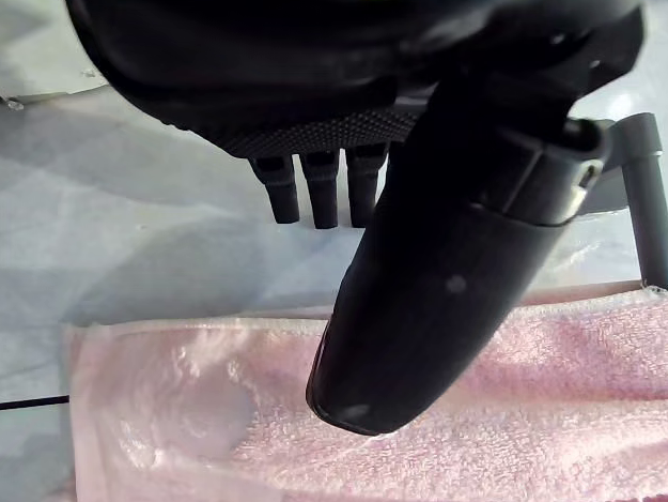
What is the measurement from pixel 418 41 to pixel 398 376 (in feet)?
0.175

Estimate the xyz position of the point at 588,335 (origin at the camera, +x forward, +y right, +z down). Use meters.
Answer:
(0.138, 0.114, 0.038)

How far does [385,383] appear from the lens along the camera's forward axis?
2.34 inches

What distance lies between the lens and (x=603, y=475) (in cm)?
12.3

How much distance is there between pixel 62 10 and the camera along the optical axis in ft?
0.591

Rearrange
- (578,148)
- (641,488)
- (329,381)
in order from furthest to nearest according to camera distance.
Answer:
(641,488) > (329,381) > (578,148)

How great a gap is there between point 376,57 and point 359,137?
1.08 inches

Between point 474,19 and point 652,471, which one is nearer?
point 474,19

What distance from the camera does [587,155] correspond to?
41 mm

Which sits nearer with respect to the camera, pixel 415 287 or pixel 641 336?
pixel 415 287

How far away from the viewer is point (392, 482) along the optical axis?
0.451ft

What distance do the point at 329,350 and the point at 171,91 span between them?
0.177 ft

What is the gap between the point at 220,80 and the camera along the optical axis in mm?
52

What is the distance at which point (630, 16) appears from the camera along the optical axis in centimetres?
4.1

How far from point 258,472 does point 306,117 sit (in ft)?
0.501

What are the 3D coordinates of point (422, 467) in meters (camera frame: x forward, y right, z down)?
(0.136, 0.039, 0.095)

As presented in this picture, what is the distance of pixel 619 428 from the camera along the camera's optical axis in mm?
126

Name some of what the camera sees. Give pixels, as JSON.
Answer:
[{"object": "towel", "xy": [523, 420]}]
